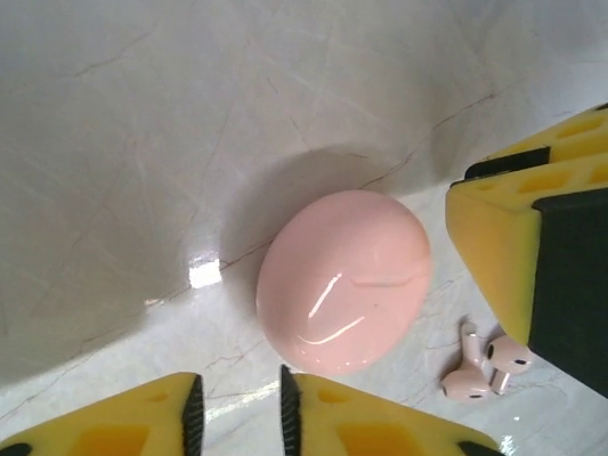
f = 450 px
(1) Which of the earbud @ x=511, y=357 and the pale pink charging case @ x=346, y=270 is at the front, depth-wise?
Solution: Pretty sure it's the pale pink charging case.
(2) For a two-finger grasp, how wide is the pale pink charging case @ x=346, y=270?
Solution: 4.8 cm wide.
